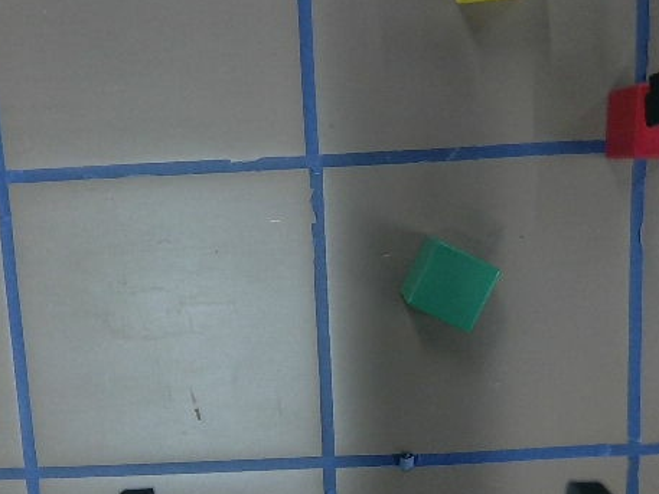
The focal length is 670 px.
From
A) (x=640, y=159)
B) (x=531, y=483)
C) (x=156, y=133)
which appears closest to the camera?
(x=640, y=159)

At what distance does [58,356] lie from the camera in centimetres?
51.6

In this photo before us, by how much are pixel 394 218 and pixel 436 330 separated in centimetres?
9.3

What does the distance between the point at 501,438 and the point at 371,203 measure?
0.696ft

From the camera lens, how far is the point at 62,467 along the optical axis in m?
0.53

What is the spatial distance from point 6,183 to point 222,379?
22.3 centimetres

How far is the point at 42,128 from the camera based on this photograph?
49.4 centimetres

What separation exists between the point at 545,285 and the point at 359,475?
0.684 feet

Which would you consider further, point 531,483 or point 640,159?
point 531,483

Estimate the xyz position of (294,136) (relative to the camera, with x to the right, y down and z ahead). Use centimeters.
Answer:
(-2.6, -8.3, 49.8)

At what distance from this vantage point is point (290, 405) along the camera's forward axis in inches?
20.63

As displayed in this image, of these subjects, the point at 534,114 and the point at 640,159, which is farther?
the point at 534,114

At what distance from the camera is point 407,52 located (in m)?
0.49

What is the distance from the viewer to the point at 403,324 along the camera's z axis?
1.696 feet

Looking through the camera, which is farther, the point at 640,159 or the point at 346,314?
the point at 346,314

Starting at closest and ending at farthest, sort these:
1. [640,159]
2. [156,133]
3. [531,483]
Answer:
[640,159] < [156,133] < [531,483]

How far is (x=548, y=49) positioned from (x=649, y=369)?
0.26m

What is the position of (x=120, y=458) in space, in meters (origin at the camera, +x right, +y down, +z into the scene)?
(-0.168, 0.170, 0.527)

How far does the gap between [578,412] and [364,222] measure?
0.23m

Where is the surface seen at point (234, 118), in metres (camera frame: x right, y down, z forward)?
(-0.071, -0.095, 0.496)

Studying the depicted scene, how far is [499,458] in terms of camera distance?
0.53 m

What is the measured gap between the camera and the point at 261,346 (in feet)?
1.70

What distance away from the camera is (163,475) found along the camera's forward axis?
0.53m
